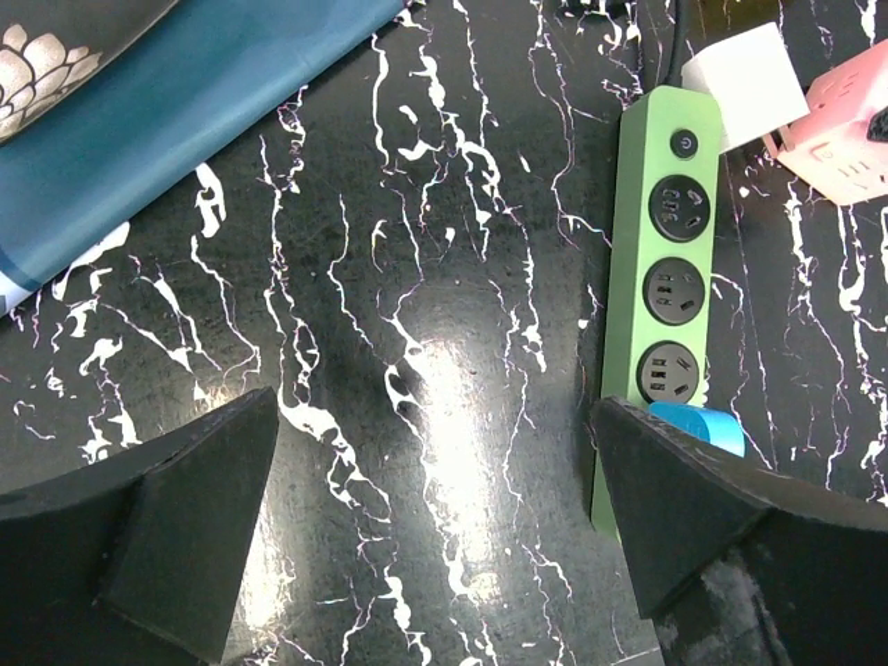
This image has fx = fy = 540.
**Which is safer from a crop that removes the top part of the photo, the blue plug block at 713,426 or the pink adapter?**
the blue plug block

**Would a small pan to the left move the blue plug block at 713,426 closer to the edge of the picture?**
yes

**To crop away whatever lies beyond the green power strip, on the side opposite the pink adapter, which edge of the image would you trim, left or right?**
left

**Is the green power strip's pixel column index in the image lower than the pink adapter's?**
yes

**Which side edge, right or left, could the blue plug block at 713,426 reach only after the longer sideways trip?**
left

